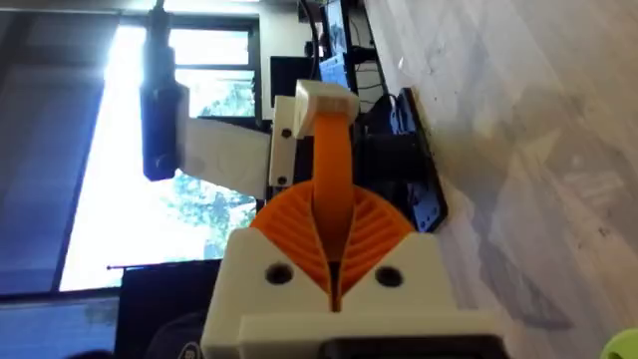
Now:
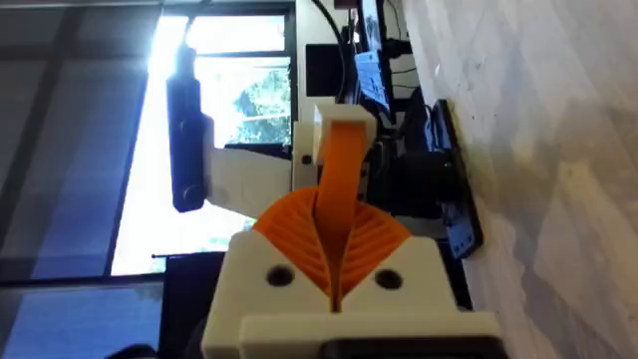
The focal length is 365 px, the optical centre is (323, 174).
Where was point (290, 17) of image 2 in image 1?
[254, 32]
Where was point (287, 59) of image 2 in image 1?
[251, 73]
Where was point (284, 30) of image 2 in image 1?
[248, 45]
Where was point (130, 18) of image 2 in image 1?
[85, 26]
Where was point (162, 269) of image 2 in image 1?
[118, 283]
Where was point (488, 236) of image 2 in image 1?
[452, 209]
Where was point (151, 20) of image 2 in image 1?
[108, 29]
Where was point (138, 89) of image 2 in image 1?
[93, 97]
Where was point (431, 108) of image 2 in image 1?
[395, 96]
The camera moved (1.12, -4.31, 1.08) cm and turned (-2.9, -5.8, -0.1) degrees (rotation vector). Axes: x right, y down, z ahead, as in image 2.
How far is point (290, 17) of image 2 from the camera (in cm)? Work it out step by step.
Match in image 1: (254, 32)
Lens distortion: small
Without the rotation = (254, 32) rotated by (2.9, 5.8, 0.1) degrees = (291, 12)
Disparity in y = 12 − 17 = -5 px, too small to triangulate
Depth ≈ 233.8 cm
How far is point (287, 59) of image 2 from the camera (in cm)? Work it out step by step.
Match in image 1: (251, 73)
Lens distortion: small
Without the rotation = (251, 73) rotated by (2.9, 5.8, 0.1) degrees = (288, 54)
Disparity in y = 54 − 59 = -5 px, too small to triangulate
Depth ≈ 229.7 cm
